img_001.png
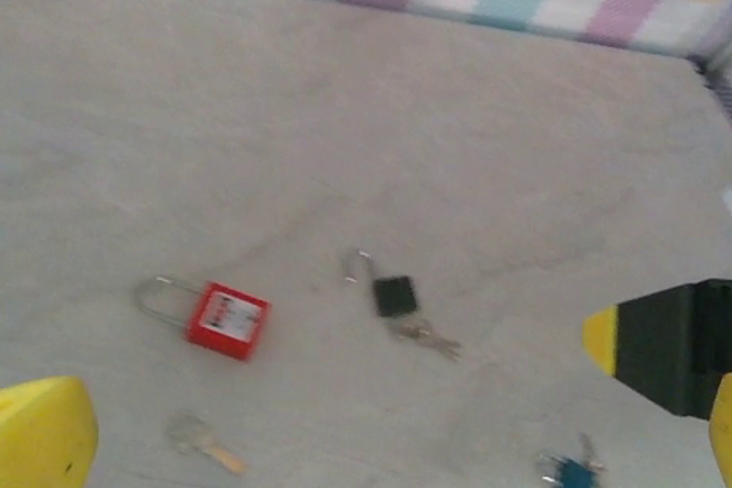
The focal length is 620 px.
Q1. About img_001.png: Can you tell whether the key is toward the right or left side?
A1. left

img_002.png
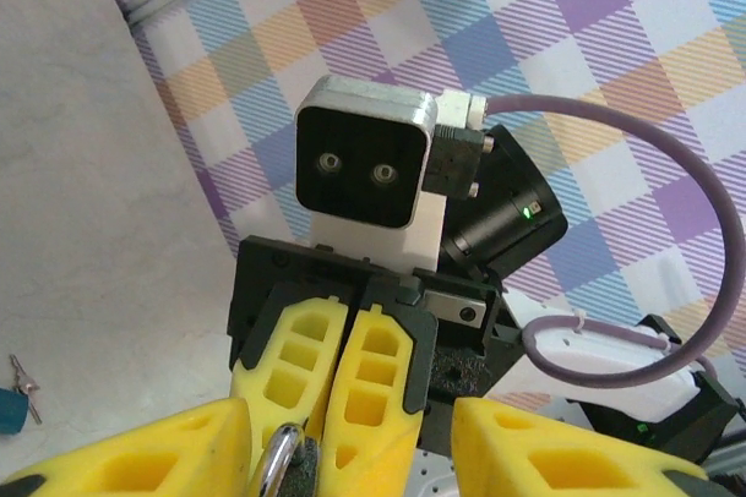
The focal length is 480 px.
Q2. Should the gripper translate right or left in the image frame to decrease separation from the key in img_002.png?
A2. left

